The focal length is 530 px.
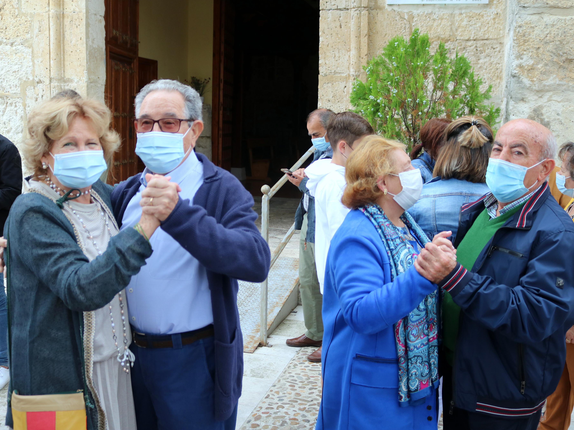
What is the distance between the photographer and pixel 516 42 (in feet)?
13.8

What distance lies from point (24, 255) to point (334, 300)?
3.46 ft

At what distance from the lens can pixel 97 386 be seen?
1662 millimetres

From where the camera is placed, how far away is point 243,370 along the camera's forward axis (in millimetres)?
3265

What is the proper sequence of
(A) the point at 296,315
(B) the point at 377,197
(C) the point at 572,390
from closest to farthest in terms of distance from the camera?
(B) the point at 377,197 < (C) the point at 572,390 < (A) the point at 296,315

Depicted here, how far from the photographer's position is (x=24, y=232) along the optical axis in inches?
61.2

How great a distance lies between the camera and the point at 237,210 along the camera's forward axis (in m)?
1.76

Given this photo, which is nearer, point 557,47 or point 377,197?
point 377,197

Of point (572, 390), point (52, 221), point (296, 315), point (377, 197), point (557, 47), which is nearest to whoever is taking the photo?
point (52, 221)

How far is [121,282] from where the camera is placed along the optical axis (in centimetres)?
148

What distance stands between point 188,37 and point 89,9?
5.09 metres

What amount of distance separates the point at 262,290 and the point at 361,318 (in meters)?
2.54

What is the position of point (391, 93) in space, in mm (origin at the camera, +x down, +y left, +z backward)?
(-859, -739, -3782)

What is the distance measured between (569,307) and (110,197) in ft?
5.36

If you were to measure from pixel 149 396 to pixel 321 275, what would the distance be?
1.34 m

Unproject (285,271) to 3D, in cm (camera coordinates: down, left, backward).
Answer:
(57, 1, -532)

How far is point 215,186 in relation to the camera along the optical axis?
179 cm

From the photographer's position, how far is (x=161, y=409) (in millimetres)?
1762

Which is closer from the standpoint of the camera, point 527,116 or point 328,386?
point 328,386

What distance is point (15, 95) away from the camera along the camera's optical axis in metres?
5.91

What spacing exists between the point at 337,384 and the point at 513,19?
363 cm

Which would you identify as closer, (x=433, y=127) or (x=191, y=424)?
(x=191, y=424)

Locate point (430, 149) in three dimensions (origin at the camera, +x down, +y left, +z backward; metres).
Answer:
(-0.41, -0.90, -3.38)
